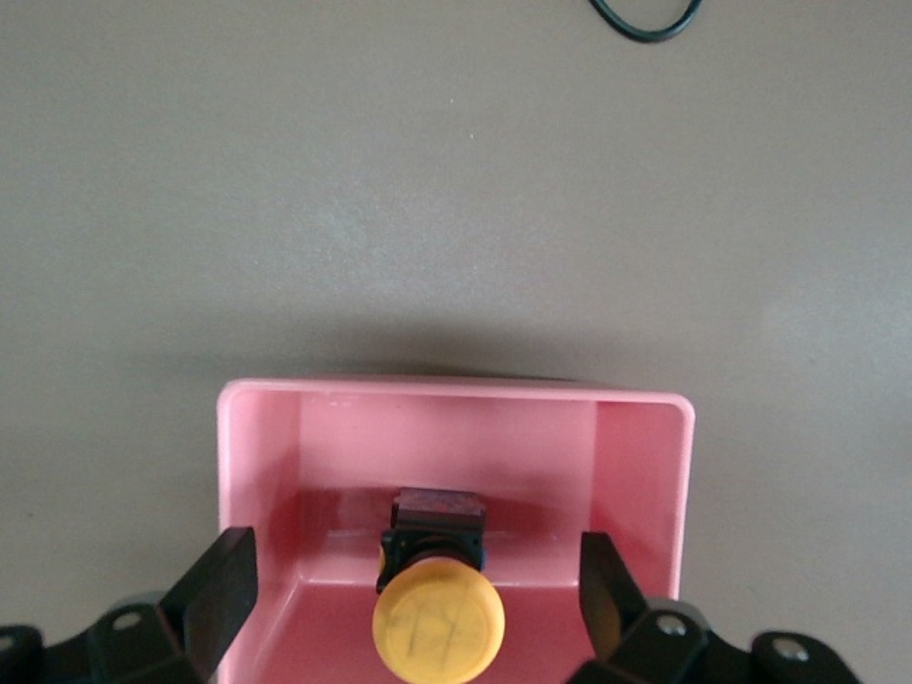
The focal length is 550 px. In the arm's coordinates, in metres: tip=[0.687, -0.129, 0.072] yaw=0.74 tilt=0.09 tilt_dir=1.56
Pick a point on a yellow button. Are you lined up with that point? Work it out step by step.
Yellow button: at (438, 613)
Spot straight below the gripper: (422, 475)
Offset right in the image ≈ 0.004 m
Offset up in the image ≈ -0.018 m
Image right, in the arm's axes = (cos(yaw), sin(yaw)) = (cos(0.74), sin(0.74)) = (0.738, 0.674)
Image up, in the arm's axes = (-sin(yaw), cos(yaw)) = (-0.674, 0.738)
Move = offset right * image right + offset up * image up = 0.004 * (0.738, 0.674) + (-0.018) * (-0.674, 0.738) = (0.015, -0.011) m
Goal = tip + move = (0.687, -0.129) + (0.015, -0.011) = (0.702, -0.140) m
Length of the move = sqrt(0.015^2 + (-0.011)^2) = 0.019 m
Lined up (within 0.02 m)? 0.019 < 0.02, so yes
